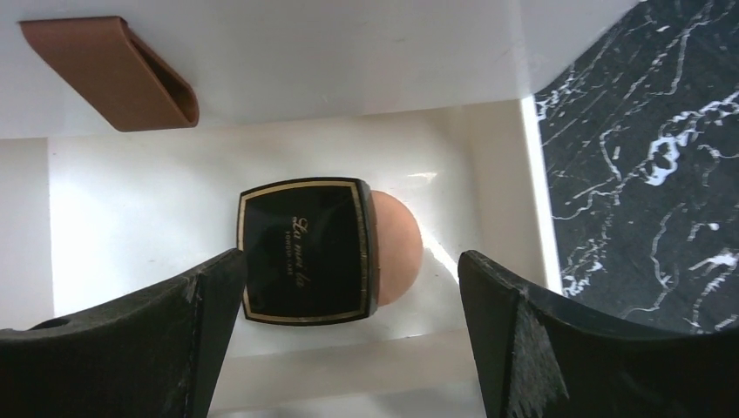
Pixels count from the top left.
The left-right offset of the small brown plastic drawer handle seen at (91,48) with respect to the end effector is 50 millimetres to the left.
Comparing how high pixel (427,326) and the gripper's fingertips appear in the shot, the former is lower.
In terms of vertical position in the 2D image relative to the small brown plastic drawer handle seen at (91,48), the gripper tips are further down.
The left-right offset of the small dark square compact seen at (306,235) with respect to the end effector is 20 millimetres to the left.
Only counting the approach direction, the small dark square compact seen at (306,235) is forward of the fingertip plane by 19 millimetres.
